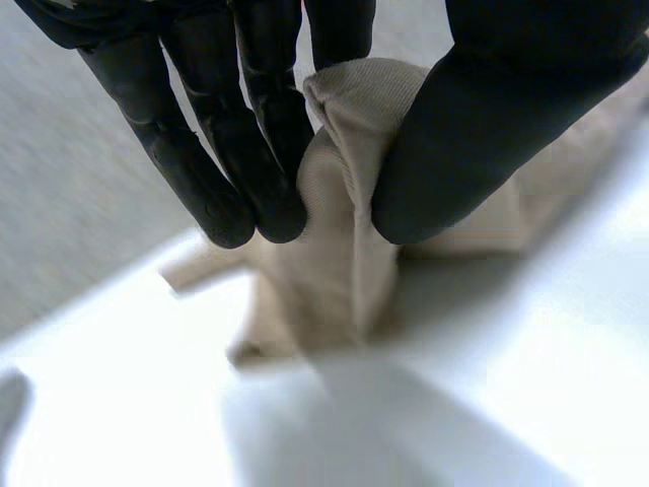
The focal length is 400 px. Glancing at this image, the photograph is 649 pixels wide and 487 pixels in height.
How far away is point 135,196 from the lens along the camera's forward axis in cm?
62.5

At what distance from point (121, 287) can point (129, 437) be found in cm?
30.7

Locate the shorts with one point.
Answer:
(345, 203)

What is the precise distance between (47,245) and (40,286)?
0.062 m

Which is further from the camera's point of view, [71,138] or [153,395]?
[71,138]

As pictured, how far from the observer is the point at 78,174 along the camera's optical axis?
1.914 ft

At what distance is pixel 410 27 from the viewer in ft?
2.463

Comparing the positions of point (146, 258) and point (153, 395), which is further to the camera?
point (146, 258)

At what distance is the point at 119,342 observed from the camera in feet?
1.493

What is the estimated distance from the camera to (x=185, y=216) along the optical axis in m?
0.666

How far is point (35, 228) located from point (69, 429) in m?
0.338

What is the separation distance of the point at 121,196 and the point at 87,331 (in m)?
0.218

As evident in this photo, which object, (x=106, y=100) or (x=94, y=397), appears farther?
(x=106, y=100)

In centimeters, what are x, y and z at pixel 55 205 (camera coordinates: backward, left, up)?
(-57.5, 39.3, 6.0)

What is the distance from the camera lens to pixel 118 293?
1.834 feet

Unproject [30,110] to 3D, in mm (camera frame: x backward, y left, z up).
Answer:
(-546, 408, 190)

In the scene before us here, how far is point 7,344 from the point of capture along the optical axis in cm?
52.5

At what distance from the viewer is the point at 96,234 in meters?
0.604
